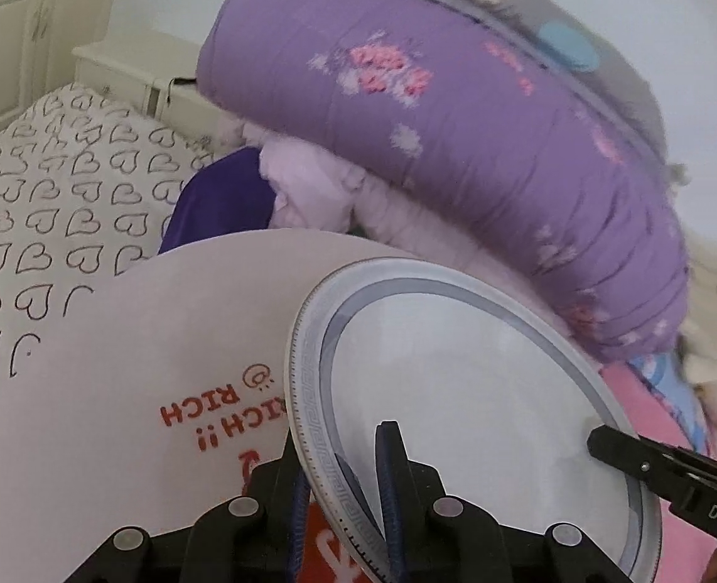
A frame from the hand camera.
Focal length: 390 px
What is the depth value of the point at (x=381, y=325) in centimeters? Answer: 18 cm.
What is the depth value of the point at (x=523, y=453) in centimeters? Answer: 17 cm.
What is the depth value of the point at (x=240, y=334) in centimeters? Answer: 26 cm.
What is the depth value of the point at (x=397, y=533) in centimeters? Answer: 7 cm.
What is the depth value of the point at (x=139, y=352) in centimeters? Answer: 21 cm.
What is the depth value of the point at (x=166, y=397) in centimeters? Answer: 21 cm.
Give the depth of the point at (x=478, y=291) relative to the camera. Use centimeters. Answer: 23 cm.
